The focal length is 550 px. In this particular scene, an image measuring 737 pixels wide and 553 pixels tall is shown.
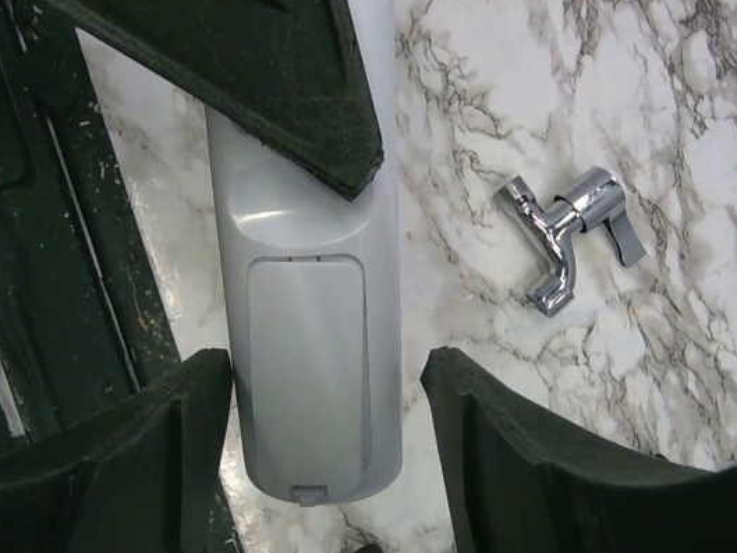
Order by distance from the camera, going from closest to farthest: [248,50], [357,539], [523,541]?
[523,541] → [248,50] → [357,539]

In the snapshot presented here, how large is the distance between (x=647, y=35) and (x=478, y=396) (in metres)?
0.345

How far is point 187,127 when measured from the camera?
0.314m

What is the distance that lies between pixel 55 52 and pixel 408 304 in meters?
0.255

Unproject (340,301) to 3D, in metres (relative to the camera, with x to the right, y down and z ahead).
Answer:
(-0.007, 0.006, 0.127)

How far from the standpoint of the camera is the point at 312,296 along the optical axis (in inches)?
4.96

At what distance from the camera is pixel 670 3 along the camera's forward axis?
357mm

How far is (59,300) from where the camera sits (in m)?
0.303

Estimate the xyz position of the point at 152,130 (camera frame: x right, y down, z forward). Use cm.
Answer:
(-12.4, -8.4, 31.2)

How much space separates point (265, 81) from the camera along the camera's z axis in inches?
4.16

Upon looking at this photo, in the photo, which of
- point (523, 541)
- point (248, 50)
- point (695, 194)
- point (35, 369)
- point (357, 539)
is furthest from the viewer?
point (695, 194)

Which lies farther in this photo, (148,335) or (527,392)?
(527,392)

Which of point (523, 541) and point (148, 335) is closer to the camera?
point (523, 541)

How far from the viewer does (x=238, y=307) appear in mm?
130

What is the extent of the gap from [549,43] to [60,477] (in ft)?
1.184

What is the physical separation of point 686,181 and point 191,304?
31.8 centimetres

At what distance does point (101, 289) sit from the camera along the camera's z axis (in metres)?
0.310

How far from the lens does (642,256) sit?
1.148ft

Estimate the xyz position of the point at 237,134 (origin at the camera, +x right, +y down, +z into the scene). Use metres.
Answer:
(-0.029, -0.032, 0.122)

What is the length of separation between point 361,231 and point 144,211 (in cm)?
22.7

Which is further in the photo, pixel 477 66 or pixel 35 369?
pixel 477 66

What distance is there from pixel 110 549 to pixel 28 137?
0.302 m

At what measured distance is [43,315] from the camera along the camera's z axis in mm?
302
